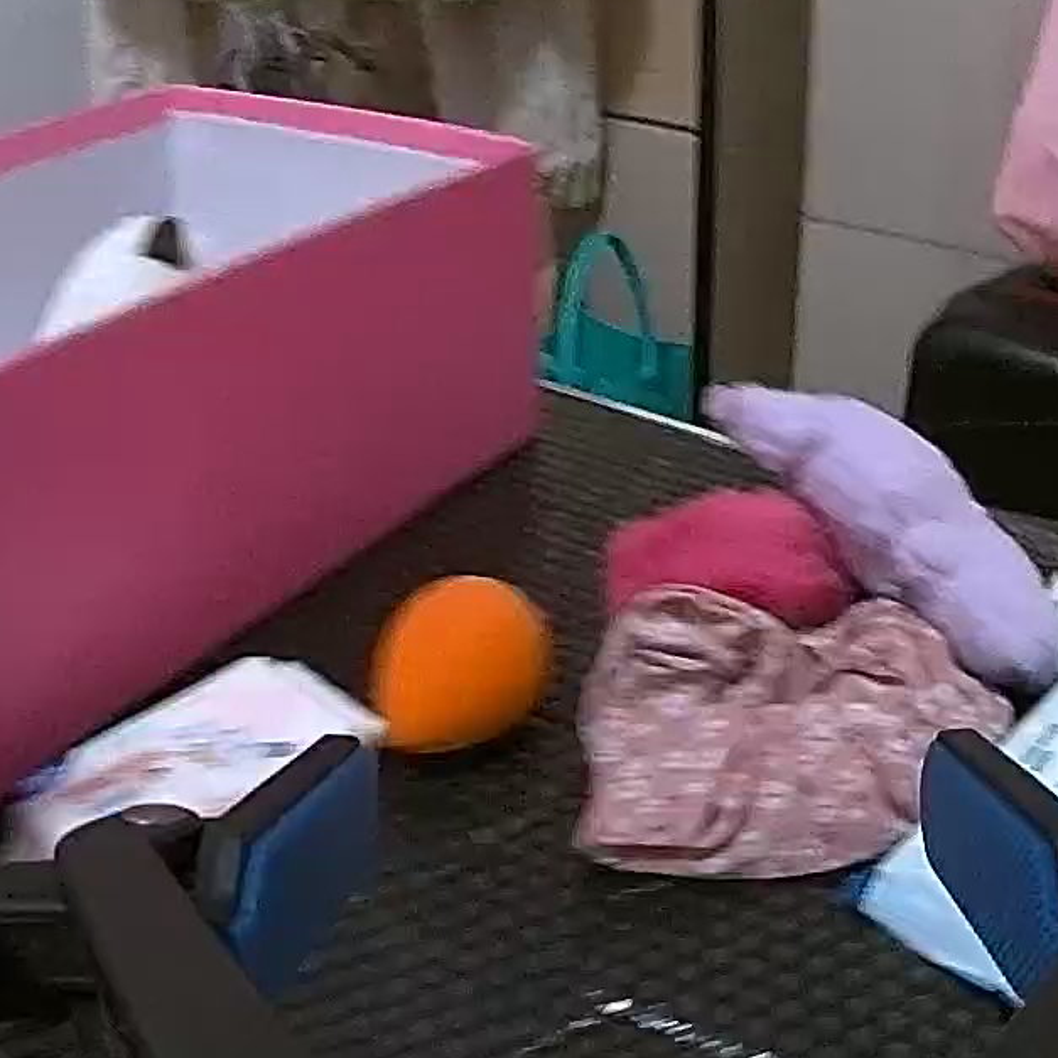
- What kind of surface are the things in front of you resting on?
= A dark, textured surface
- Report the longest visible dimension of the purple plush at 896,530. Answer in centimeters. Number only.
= 10.3
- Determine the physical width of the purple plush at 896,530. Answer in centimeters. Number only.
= 3.8
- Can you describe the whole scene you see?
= A large pink box with a pale interior stands on a dark textured surface, with something white inside it. Nearby are an orange round object, a pinkish patterned cloth item, a red fuzzy thing and a soft purple one. A teal object with a loop handle and tiled walls are in the background, and two blue-padded gripper fingers are in the foreground.
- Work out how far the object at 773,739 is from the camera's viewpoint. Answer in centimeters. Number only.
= 28.1
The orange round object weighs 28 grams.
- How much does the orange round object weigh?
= 28 grams
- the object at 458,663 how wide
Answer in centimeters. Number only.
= 4.5
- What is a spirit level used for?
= It is used to check whether a surface is level or upright.
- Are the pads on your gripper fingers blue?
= Yes, they are blue.
